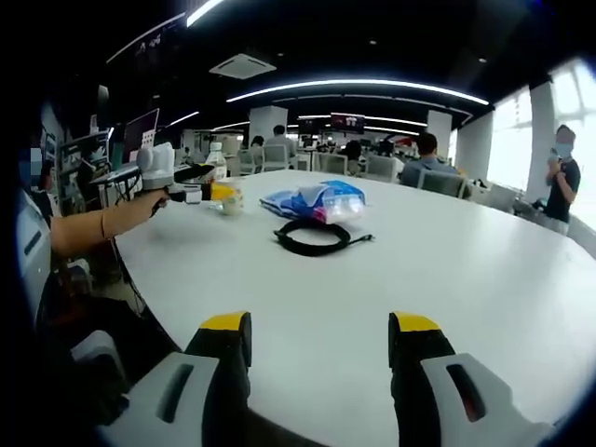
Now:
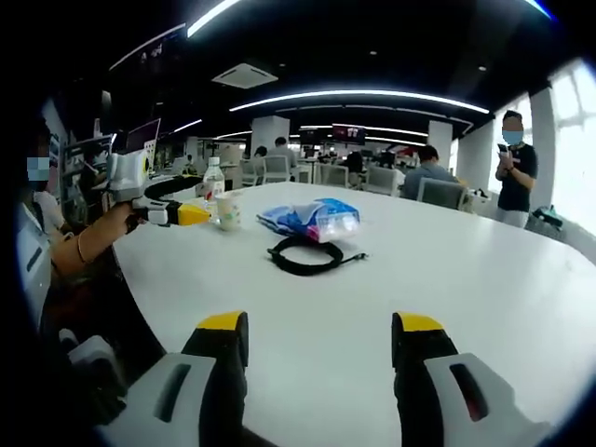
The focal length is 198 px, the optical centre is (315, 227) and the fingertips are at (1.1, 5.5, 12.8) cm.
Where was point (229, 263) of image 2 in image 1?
[233, 246]
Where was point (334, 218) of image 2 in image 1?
[341, 199]
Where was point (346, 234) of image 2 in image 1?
[353, 215]
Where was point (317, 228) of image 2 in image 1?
[323, 209]
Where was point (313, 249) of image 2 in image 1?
[319, 230]
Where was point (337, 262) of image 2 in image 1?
[344, 243]
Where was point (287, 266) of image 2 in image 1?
[294, 247]
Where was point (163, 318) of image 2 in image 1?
[168, 307]
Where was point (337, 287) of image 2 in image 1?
[343, 269]
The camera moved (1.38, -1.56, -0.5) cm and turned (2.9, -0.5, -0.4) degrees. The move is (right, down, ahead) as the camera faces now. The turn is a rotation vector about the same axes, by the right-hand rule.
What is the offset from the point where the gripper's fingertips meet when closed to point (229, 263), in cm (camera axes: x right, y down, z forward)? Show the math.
Same point in image 1: (233, 246)
Lens distortion: small
Corrected for the turn = (233, 246) rotated by (-2.9, 0.5, 0.4) degrees = (234, 256)
Shift in y = 256 - 263 = -7 px, too small to triangulate
Depth ≈ 31.8 cm
Right of the camera ≈ -15.0 cm
Down from the camera ≈ 6.3 cm
From the fingertips = (right, down, depth) - fingertips = (-15.0, 6.3, 31.8) - (1.1, 5.5, 12.8) = (-16.1, 0.8, 19.0) cm
Would the fingertips close on that exact spot? no
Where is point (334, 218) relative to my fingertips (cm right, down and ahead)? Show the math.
Same point in image 1: (341, 199)
Lens distortion: small
Corrected for the turn = (341, 199) rotated by (-2.9, 0.5, 0.4) degrees = (343, 209)
Shift in x = 343 - 334 = 9 px, too small to triangulate
Depth ≈ 37.4 cm
Right of the camera = (x - centre x) × depth / focal length = (334 - 315) × 37.4 / 198 = 3.6 cm
Down from the camera = (y - centre y) × depth / focal length = (218 - 227) × 37.4 / 198 = -1.7 cm
From the fingertips = (right, down, depth) - fingertips = (3.6, -1.7, 37.4) - (1.1, 5.5, 12.8) = (2.5, -7.2, 24.6) cm
Would the fingertips close on that exact spot? no
